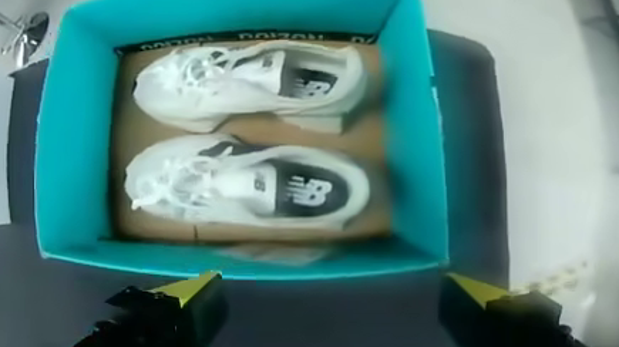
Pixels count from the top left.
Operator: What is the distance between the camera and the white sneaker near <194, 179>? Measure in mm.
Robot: 270 millimeters
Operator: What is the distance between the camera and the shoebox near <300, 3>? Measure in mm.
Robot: 298 millimeters
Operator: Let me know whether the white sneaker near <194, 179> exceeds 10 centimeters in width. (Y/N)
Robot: N
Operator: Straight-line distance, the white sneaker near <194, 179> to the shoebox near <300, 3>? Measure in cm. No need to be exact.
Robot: 22 centimeters
